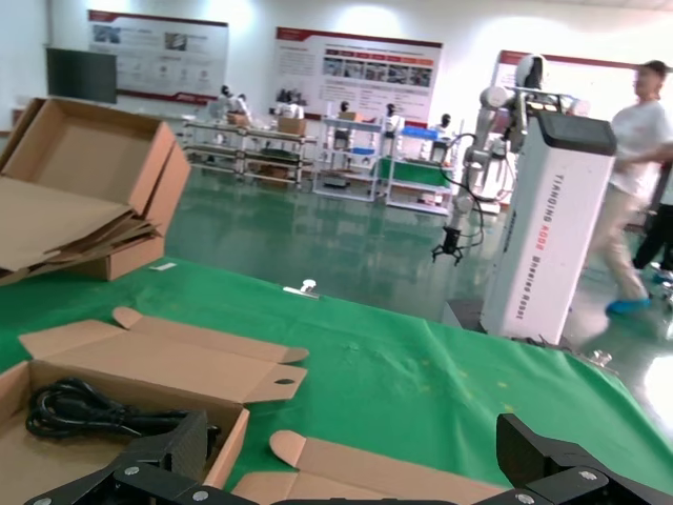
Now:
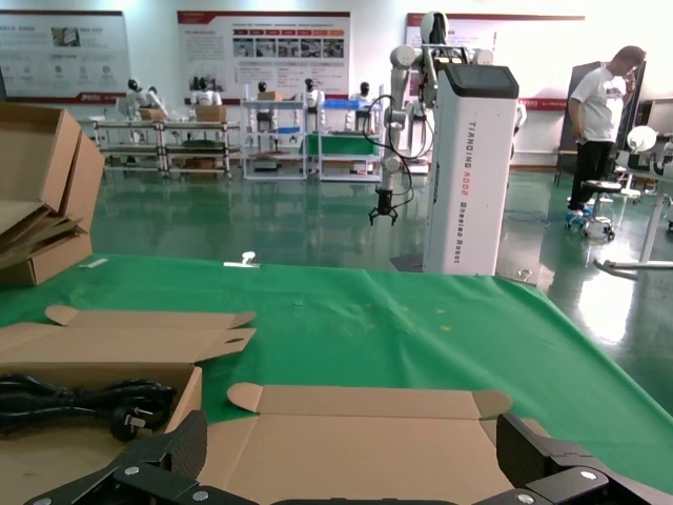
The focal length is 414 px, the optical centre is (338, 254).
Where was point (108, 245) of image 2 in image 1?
[176, 238]
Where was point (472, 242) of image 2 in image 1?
[540, 300]
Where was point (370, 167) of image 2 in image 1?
[439, 199]
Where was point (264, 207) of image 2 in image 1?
[327, 223]
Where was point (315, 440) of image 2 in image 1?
out of view
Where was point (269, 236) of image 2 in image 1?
[327, 252]
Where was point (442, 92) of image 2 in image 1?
[530, 139]
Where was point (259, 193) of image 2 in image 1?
[324, 208]
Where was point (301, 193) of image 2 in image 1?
[365, 214]
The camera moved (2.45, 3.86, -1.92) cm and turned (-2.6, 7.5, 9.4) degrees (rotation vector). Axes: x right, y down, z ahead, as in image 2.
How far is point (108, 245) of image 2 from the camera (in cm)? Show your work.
Same point in image 1: (176, 238)
Lens distortion: small
With the camera's turn undone = (176, 238) rotated by (2.6, -7.5, -9.4) degrees = (108, 251)
Shift in y = 251 - 245 = 6 px, too small to triangulate
Estimated depth ≈ 315.3 cm
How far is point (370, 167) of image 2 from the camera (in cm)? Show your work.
Same point in image 1: (439, 199)
Lens distortion: small
With the camera's turn undone = (439, 199) rotated by (2.6, -7.5, -9.4) degrees = (372, 170)
Shift in y = 170 - 167 = 3 px, too small to triangulate
Estimated depth ≈ 573.8 cm
